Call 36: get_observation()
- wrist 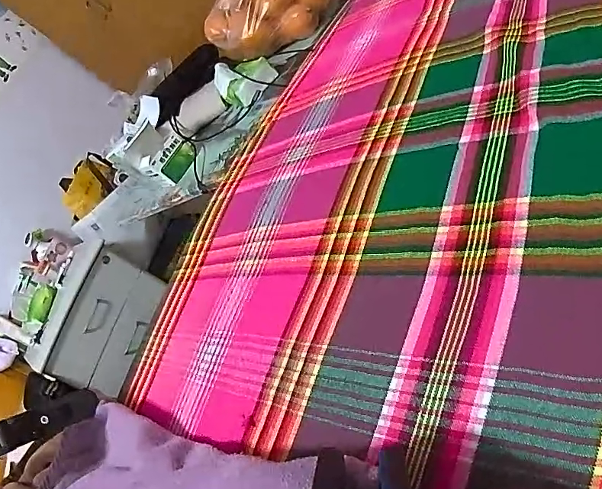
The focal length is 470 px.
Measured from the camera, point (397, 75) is 11 inches away.
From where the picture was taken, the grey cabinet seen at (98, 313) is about 48 inches away.
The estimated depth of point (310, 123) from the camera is 13 inches.
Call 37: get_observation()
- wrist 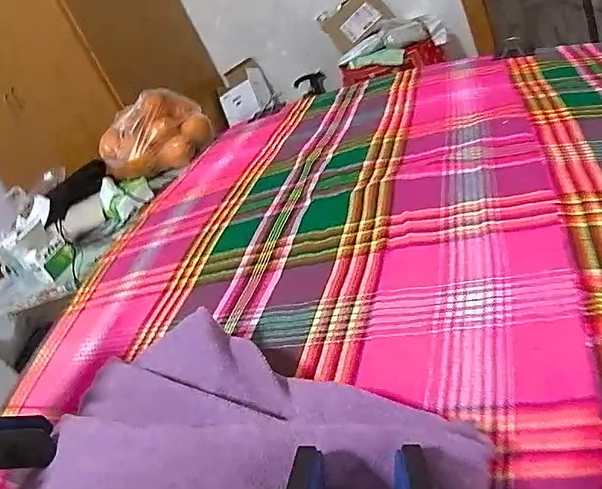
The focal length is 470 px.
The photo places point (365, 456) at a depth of 5 inches.
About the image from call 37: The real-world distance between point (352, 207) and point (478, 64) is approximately 12 inches.
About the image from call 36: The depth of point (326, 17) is 37 inches.
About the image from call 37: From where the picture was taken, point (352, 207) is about 12 inches away.
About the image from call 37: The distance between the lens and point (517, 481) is 5 inches.
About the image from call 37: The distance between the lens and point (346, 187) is 13 inches.
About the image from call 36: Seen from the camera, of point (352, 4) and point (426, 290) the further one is point (352, 4).
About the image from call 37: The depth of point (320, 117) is 20 inches.
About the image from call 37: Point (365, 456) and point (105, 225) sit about 42 inches from each other.
